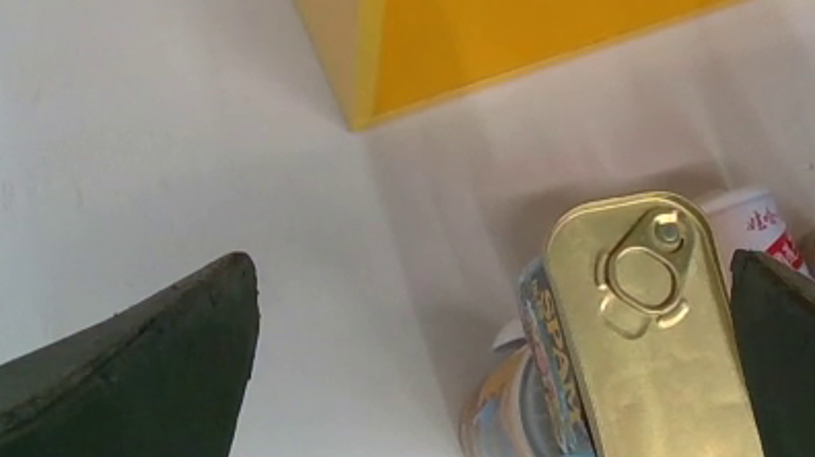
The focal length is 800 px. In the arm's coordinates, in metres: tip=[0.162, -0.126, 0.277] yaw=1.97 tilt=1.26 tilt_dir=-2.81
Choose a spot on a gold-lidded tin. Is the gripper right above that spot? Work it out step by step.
Gold-lidded tin: pixel (628, 270)
Where the gripper would land: (395, 412)
Gap right in the image ≈ 0.055 m
Gap up in the image ≈ 0.023 m
Image right, in the arm's axes = (cos(yaw), sin(yaw)) = (cos(1.97), sin(1.97)) = (-0.389, 0.921)
Image up, in the arm's axes = (-sin(yaw), cos(yaw)) = (-0.921, -0.389)
Move = gap right * image right + gap up * image up = 0.055 * (-0.389, 0.921) + 0.023 * (-0.921, -0.389) = (-0.043, 0.042) m
Target = tip + move = (0.162, -0.126) + (-0.043, 0.042) = (0.119, -0.084) m
Distance to move = sqrt((-0.043)^2 + 0.042^2) = 0.060 m
Lined up (within 0.02 m)? 0.060 >= 0.02, so no
